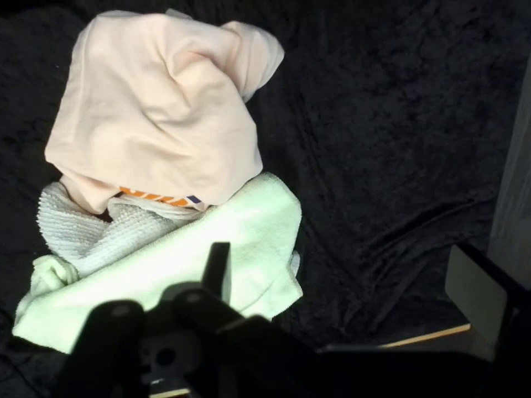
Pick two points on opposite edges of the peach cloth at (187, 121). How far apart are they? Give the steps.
Real size ≈ 17.2 cm
Opposite edges: (62, 98), (256, 134)
Size in the image = √((256 - 62)² + (134 - 98)²) = 197 px
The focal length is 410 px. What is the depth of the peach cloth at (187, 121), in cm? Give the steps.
Distance from the camera = focal length · real size / size in the image = 410 · 17.2 / 197 = 35.8 cm
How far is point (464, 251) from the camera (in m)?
0.147
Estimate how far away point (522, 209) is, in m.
1.635
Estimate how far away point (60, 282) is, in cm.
41.4
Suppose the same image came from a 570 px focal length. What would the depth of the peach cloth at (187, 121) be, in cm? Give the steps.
Distance from the camera = focal length · real size / size in the image = 570 · 17.2 / 197 = 49.8 cm
